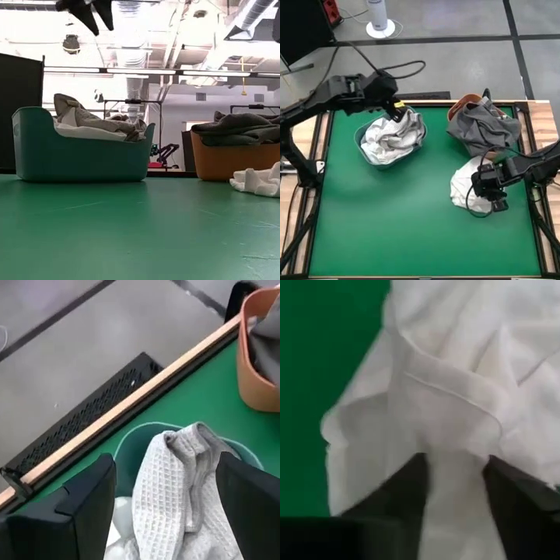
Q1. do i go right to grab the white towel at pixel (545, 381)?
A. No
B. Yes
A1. B.

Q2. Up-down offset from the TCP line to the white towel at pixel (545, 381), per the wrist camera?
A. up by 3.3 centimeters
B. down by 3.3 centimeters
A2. A.

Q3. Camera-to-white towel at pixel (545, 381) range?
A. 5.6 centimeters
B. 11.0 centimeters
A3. B.

